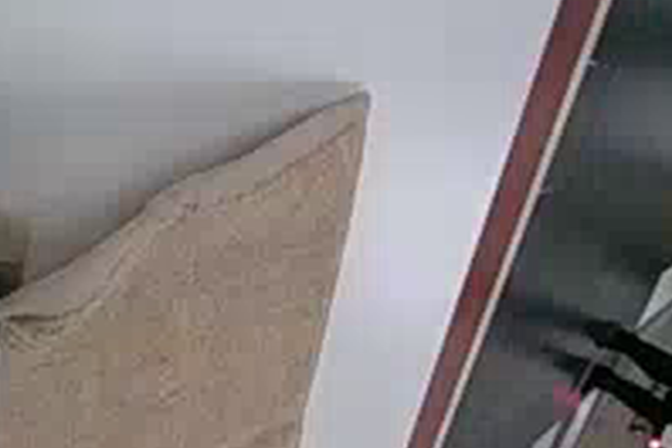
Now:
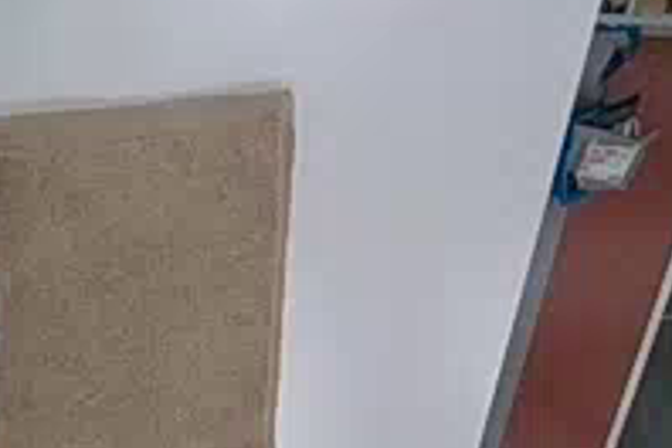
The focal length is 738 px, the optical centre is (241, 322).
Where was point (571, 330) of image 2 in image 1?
hidden
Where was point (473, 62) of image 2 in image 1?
[468, 9]
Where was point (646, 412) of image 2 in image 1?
[519, 280]
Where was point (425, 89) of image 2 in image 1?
[421, 44]
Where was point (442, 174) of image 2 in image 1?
[427, 133]
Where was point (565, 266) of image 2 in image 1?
hidden
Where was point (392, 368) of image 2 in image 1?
[363, 332]
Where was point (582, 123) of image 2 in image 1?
out of view
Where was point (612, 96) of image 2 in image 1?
out of view
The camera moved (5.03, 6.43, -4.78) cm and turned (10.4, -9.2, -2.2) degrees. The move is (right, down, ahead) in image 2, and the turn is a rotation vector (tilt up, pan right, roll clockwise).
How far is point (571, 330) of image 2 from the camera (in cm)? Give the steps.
In image 1: hidden, so can't triangulate
Depth by eye ≈ 245.6 cm
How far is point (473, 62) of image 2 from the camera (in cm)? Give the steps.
In image 1: (468, 9)
Lens distortion: small
With the camera's turn undone = (468, 9) rotated by (-10.4, 9.2, 2.2) degrees = (598, 154)
Shift in x = 598 - 473 = 125 px
Pixels from centre = 598 - 241 = 357 px
Depth = (focal length × move right - pixels from centre × move ahead) / shift = (738 × 5.03 - 357 × (-4.78)) / 125 = (3712.14 - (-1706.46)) / 125 = 5418.6 / 125 = 43.3 cm
